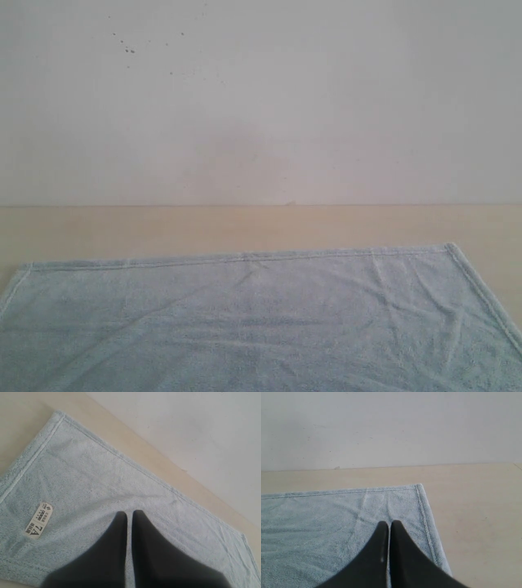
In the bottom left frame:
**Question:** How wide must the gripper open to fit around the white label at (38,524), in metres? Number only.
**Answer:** 0.021

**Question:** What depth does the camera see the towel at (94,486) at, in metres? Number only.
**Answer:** 0.397

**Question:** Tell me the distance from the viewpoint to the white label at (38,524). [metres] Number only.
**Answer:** 0.280

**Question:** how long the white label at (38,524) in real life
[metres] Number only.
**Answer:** 0.057

